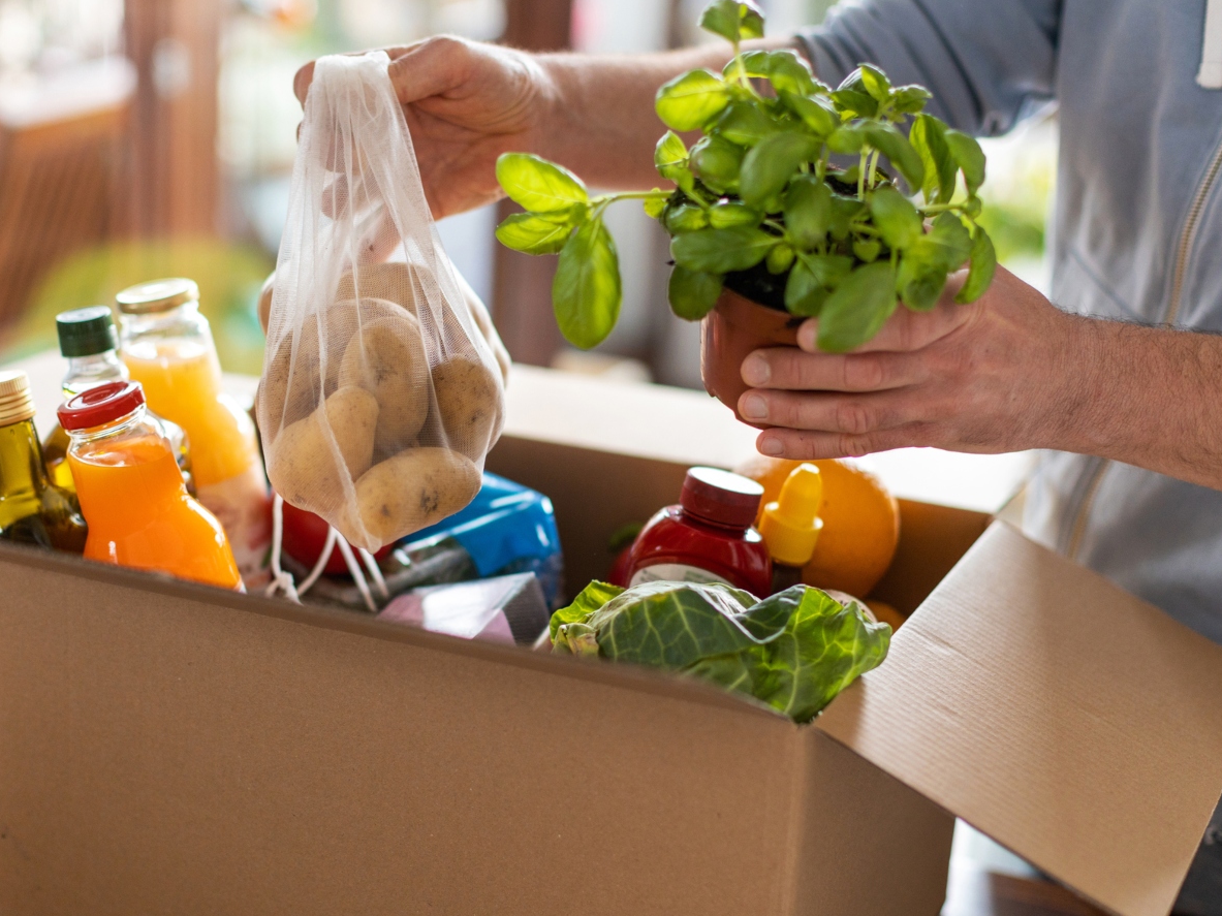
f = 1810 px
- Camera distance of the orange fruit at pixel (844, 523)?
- 44.9 inches
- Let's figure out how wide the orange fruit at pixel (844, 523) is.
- 2.9 inches
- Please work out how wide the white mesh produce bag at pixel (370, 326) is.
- 4.9 inches
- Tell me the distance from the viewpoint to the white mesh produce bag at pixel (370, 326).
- 40.4 inches
